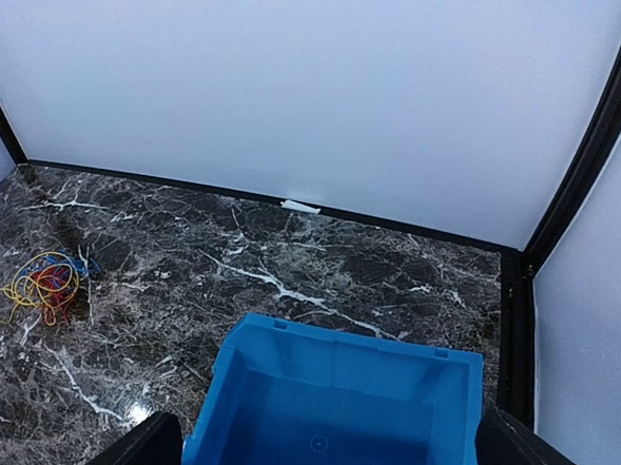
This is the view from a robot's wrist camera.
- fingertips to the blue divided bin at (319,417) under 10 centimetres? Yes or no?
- No
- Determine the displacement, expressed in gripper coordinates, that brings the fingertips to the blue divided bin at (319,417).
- Left by 0.9 centimetres, down by 21.4 centimetres, forward by 17.9 centimetres
